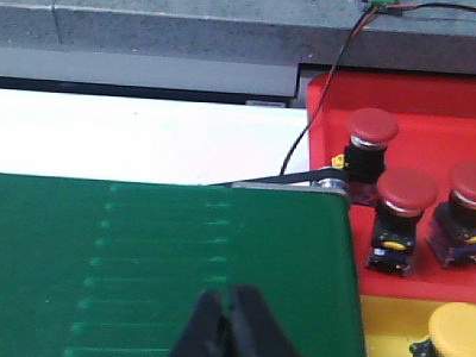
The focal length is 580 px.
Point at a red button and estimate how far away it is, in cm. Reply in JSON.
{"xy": [373, 125], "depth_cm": 42.9}
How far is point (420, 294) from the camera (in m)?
0.38
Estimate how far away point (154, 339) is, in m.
0.31
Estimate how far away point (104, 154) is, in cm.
51.8
